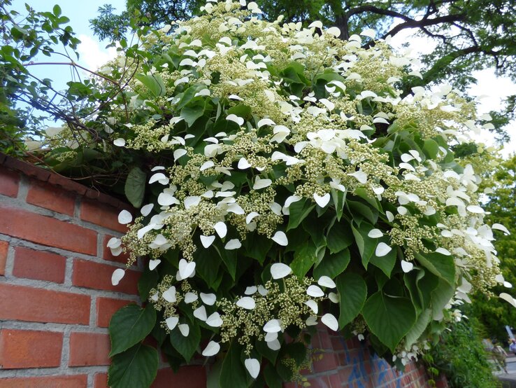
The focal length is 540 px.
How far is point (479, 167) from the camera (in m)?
1.824
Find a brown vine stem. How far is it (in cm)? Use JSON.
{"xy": [74, 66], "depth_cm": 148.4}
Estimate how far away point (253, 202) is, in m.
1.355
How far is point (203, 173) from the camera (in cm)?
137.2
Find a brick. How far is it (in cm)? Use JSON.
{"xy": [103, 276], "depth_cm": 142.0}
